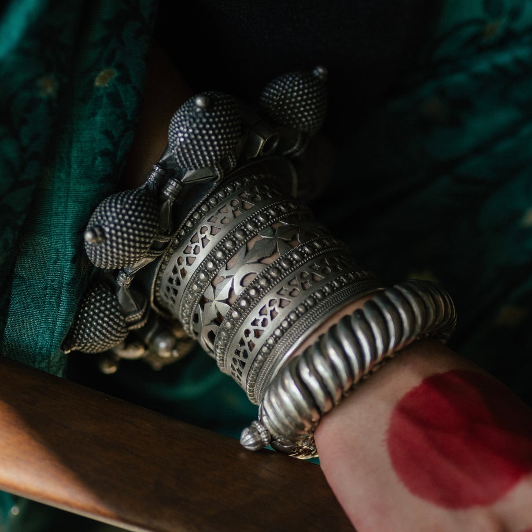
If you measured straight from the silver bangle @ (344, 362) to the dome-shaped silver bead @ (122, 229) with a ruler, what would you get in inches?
approximately 3.5 inches
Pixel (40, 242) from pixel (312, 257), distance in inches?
approximately 3.8 inches
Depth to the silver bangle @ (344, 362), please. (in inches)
approximately 14.9 inches
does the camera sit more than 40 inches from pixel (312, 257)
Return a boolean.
false
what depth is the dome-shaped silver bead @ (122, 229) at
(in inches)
approximately 15.4 inches
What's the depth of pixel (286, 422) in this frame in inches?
approximately 15.3 inches
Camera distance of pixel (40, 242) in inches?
approximately 16.0 inches
